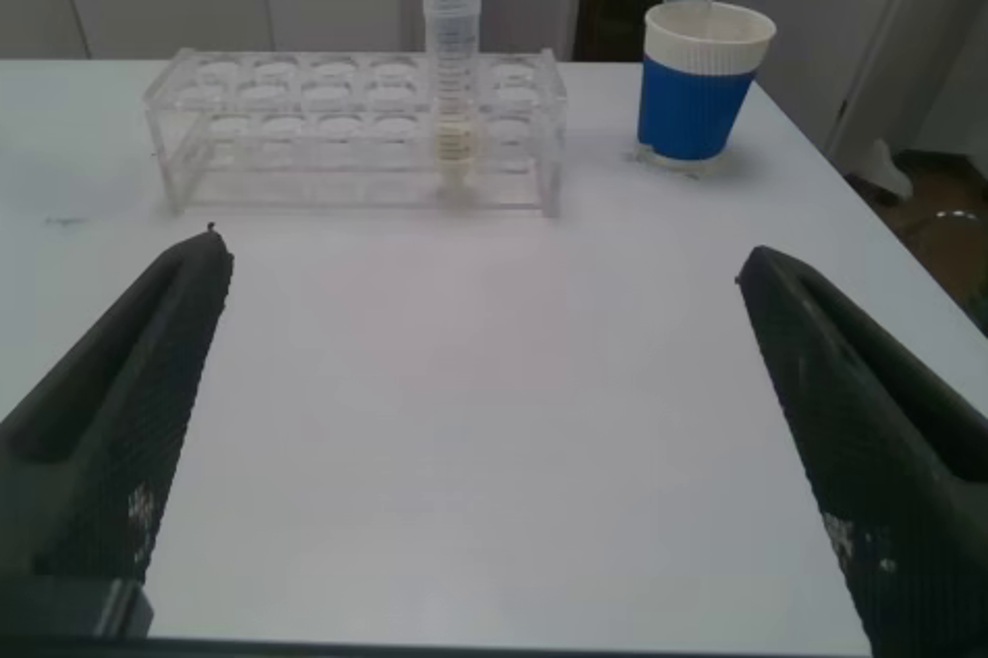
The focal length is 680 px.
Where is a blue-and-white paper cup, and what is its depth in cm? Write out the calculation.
Position in the image: (704, 32)
Edge pixels: (700, 164), (712, 2)
Apparent size = √((712 - 700)² + (164 - 2)²) = 162 px
True size ≈ 10.3 cm
Depth = focal length × true size / apparent size = 680 × 10.3 / 162 = 43.2 cm
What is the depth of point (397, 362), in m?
0.319
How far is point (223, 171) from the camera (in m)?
0.424
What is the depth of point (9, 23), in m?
1.314
